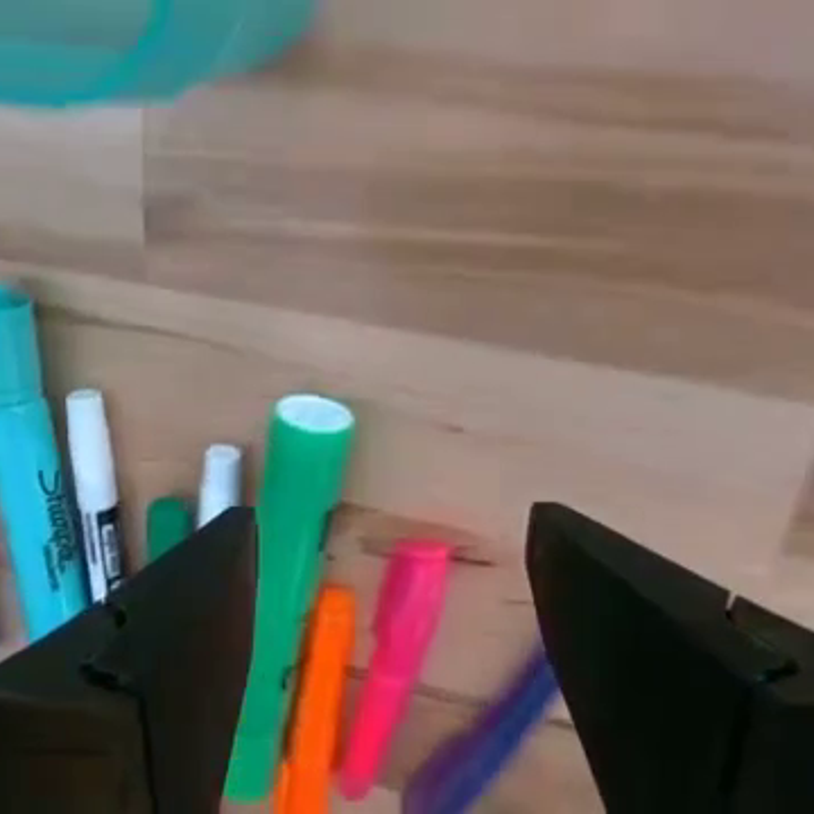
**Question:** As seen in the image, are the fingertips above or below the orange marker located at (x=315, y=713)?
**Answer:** In the image, the fingertips are above the orange marker located at (x=315, y=713).

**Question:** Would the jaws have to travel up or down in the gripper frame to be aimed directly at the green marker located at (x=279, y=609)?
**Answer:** It's down in the gripper's frame.

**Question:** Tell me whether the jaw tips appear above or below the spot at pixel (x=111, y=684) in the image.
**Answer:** In the image, the jaw tips are above the spot at pixel (x=111, y=684).

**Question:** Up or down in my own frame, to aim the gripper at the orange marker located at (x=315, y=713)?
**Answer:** Go down.

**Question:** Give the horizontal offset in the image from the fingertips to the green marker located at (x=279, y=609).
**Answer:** It's 2.3cm left.

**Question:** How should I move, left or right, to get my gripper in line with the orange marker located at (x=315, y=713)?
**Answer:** The orange marker located at (x=315, y=713)? left.

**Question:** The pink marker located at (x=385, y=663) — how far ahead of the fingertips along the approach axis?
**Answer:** Approx. 4.9cm.

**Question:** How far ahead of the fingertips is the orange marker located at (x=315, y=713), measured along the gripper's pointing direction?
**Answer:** Still 5.4cm.

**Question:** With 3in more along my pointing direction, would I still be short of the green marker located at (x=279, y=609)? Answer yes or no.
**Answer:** No

